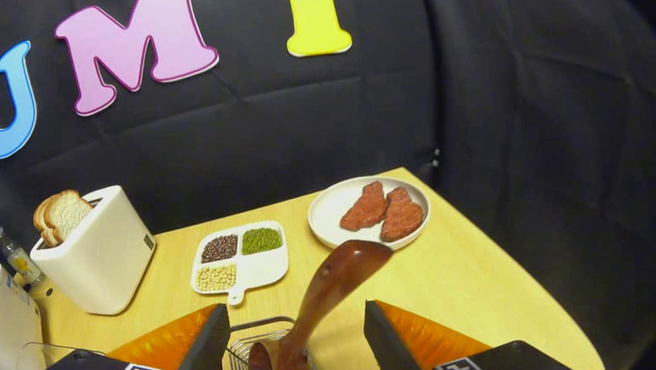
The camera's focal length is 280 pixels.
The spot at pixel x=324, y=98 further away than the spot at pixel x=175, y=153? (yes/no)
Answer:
Yes
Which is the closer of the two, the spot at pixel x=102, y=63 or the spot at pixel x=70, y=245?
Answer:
The spot at pixel x=70, y=245
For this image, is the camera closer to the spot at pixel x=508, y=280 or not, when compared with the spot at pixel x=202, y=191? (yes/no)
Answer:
Yes
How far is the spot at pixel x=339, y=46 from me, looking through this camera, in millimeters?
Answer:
~597 millimetres
